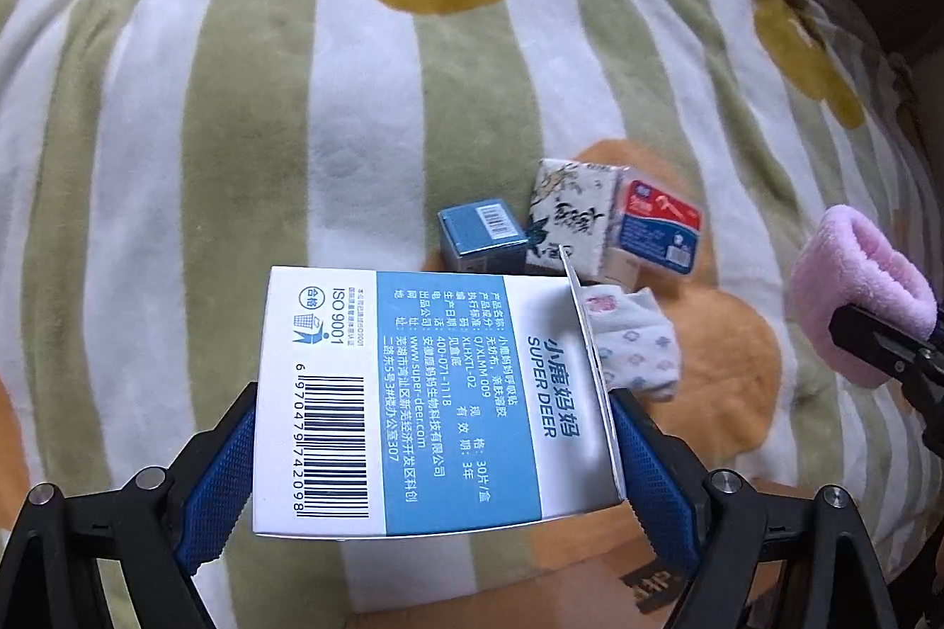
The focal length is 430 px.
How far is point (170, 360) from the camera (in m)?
0.180
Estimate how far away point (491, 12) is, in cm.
24.8
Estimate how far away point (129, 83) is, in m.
0.195
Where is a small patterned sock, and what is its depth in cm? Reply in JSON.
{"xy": [639, 343], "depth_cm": 19.3}
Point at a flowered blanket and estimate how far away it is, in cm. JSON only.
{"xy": [156, 159], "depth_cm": 19.4}
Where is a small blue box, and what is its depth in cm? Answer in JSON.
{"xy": [481, 236], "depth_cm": 19.8}
